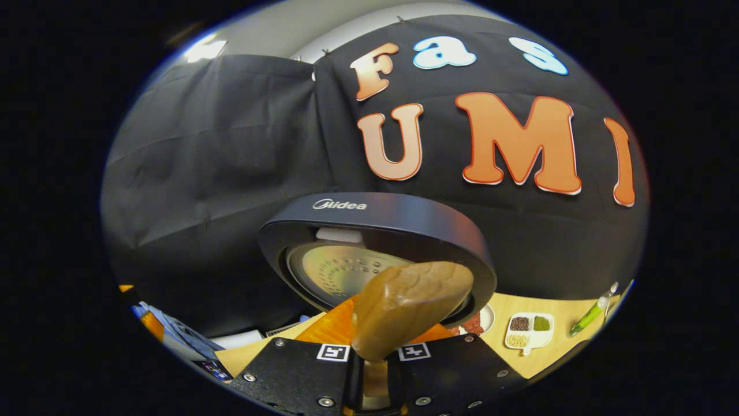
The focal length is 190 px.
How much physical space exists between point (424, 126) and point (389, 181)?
25.2cm

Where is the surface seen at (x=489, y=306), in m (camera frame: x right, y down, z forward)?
(0.348, 0.312, 0.390)

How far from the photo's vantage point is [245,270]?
2.263 feet

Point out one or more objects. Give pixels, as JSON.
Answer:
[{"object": "raised lid", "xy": [375, 231]}]

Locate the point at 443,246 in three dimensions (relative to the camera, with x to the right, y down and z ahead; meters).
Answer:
(0.035, 0.018, 0.082)

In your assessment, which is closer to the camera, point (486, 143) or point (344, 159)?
point (486, 143)

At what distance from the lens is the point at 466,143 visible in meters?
0.443

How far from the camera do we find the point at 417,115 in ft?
1.634

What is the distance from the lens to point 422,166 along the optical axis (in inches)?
21.83

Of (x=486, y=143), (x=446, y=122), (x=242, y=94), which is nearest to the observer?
(x=486, y=143)

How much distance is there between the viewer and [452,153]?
482mm

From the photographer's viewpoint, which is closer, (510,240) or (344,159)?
(510,240)

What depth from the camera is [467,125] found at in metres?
0.419

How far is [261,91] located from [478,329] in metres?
1.407

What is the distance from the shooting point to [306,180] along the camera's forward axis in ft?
2.795

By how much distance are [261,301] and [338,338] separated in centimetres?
93.8

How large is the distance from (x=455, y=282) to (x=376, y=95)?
70.7 cm

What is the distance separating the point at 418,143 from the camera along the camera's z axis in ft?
1.757
